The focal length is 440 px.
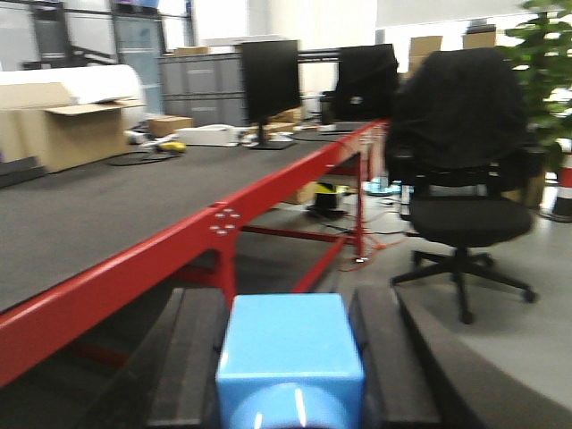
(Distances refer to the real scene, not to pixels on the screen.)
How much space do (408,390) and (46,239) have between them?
113.4 cm

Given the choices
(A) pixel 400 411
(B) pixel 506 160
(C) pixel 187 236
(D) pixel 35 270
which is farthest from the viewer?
(B) pixel 506 160

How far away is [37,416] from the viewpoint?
1539mm

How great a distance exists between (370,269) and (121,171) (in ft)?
4.419

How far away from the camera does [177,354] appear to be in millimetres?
88

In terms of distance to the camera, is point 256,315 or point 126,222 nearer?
point 256,315

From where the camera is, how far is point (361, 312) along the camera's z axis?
0.100m

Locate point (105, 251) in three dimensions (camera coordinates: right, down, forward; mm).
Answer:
(-384, 111, 952)

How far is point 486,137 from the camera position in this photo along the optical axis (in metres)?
1.995

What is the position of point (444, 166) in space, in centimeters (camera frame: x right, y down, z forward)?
(72.4, -15.1, 202.7)

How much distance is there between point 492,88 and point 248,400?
2.171 metres

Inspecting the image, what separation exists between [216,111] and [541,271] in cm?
185.5

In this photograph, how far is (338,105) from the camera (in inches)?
99.83

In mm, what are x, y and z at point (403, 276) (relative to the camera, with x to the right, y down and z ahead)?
(573, 373, 2159)

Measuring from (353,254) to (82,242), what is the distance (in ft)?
5.771

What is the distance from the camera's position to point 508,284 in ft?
6.413

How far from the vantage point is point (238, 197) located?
4.185ft

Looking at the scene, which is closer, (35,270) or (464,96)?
(35,270)

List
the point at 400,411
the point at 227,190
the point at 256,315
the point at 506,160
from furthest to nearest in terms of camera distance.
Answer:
the point at 506,160 → the point at 227,190 → the point at 256,315 → the point at 400,411

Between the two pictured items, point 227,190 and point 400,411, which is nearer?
point 400,411

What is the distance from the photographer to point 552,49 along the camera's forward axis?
102.18 inches

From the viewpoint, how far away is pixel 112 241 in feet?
3.285

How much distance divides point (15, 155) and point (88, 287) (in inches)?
42.60
